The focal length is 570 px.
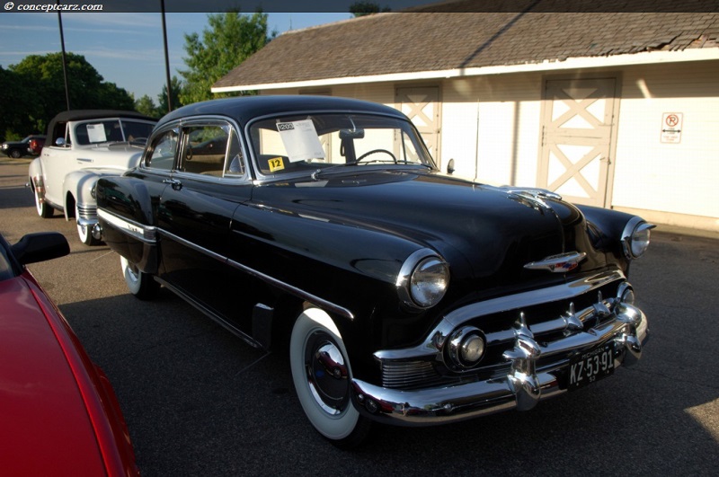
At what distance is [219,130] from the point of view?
12.9 feet

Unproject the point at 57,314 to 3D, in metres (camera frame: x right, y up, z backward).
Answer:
(-1.13, -0.29, -2.12)

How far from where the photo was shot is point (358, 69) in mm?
13414

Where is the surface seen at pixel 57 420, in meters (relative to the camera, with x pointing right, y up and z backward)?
(-0.83, -0.50, -1.56)

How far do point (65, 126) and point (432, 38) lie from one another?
26.4ft

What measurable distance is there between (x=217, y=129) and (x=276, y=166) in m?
0.64

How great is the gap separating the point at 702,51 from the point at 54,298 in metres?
8.46

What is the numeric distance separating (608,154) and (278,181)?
7818 mm

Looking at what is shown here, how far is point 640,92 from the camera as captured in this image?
9.18 metres

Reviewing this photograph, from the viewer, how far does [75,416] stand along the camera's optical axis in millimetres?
1598

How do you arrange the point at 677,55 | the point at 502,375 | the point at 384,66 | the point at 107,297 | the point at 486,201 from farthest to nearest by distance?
the point at 384,66, the point at 677,55, the point at 107,297, the point at 486,201, the point at 502,375

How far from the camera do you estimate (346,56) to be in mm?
14781

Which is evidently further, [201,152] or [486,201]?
[201,152]

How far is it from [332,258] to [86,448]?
4.41ft

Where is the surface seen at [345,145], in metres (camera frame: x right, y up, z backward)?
(-0.10, 0.65, -3.94)

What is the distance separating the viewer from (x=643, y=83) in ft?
30.0

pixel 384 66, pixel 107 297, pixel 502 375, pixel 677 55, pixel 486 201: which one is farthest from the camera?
pixel 384 66

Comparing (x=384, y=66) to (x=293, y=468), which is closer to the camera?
(x=293, y=468)

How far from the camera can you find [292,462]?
271cm

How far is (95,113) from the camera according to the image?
8.98 metres

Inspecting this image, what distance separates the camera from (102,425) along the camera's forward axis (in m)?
1.61

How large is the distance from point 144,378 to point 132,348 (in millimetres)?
551

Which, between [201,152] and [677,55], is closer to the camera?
[201,152]
